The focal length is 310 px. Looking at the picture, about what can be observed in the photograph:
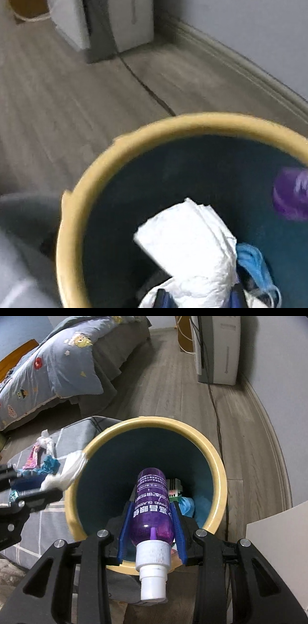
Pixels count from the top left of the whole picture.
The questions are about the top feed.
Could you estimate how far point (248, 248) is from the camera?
0.375 meters

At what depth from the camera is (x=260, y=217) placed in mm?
360

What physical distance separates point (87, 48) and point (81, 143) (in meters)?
0.347

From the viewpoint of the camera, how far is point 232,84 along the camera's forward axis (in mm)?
769

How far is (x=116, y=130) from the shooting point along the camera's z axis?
68.3 centimetres

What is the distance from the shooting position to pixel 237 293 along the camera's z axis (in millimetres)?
105

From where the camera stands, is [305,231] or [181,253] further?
[305,231]

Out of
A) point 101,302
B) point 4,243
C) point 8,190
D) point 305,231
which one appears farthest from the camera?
point 8,190

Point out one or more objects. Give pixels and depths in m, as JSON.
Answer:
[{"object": "crumpled tissue", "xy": [198, 261], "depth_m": 0.124}]

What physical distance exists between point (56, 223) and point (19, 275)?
0.214 m

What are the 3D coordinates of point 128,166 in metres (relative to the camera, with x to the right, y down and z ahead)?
(-0.023, 0.011, 0.278)

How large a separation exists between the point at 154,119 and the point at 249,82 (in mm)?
252

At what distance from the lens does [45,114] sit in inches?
29.59

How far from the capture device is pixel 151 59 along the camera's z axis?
2.869 feet

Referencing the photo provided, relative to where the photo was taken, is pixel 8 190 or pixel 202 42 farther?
pixel 202 42

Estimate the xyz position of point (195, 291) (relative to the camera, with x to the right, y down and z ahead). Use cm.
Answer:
(1.6, 5.4, 11.1)

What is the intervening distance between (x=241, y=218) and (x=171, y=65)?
576mm

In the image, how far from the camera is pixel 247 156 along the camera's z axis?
0.307m
